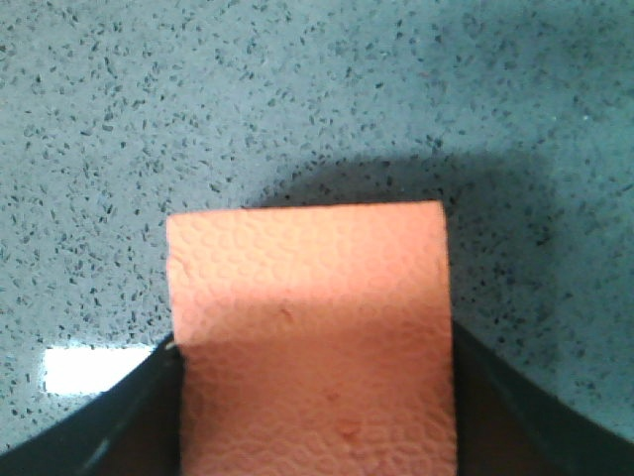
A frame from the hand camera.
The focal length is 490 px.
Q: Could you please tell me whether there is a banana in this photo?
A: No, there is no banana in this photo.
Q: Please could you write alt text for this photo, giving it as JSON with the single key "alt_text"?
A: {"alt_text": "Close-up of a textured orange block between dark gripper fingers, above a speckled grey surface."}
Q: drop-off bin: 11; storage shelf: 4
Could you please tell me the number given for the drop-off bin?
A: The number given for the drop-off bin is 11.
Q: Give me the depth of the orange cube located at (x=309, y=298). Roughly is fine. Spell it out.
A: One hundred millimetres
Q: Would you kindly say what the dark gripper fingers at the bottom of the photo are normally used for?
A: They are normally used for grasping and holding objects.
Q: What depth would a depth sensor at the camera report for the spot at pixel (x=218, y=377)? Roughly is fine. Spell it out.
A: Ninety-three millimetres
